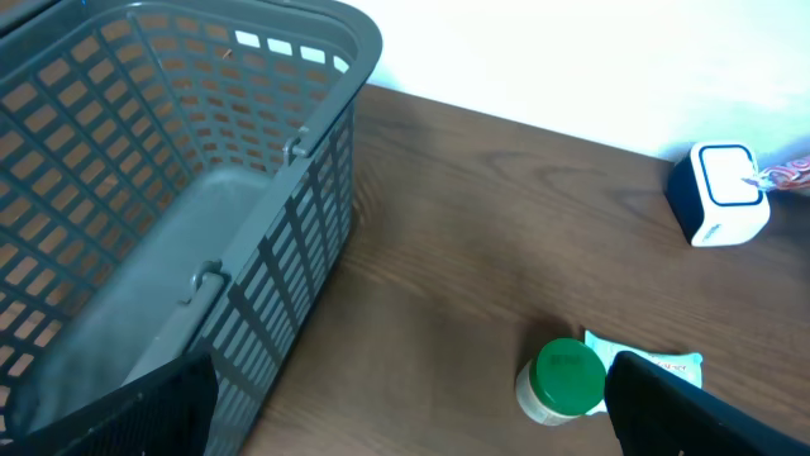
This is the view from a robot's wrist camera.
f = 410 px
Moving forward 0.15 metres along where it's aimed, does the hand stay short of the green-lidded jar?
Yes
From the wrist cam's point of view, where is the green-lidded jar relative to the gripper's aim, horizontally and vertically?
It needs 0.14 metres to the right and 0.22 metres down.
